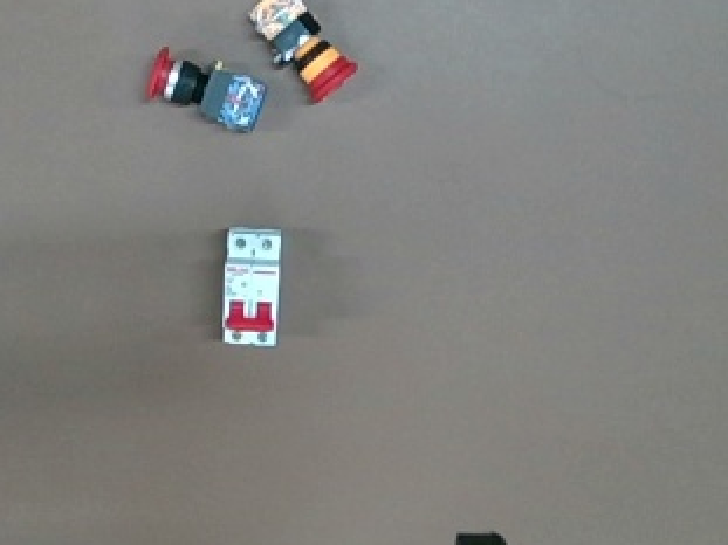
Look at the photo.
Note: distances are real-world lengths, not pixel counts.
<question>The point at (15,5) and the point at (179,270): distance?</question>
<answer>Taking depth into account, the point at (15,5) and the point at (179,270) are 8.6 inches apart.</answer>
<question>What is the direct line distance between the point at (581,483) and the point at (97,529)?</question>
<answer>From the point at (581,483) to the point at (97,529) it is 14.4 inches.</answer>
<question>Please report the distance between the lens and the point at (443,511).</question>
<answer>In camera coordinates, the point at (443,511) has a depth of 27.6 inches.</answer>
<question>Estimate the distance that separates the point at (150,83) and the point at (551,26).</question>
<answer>As the crow flies, the point at (150,83) to the point at (551,26) is 10.9 inches.</answer>
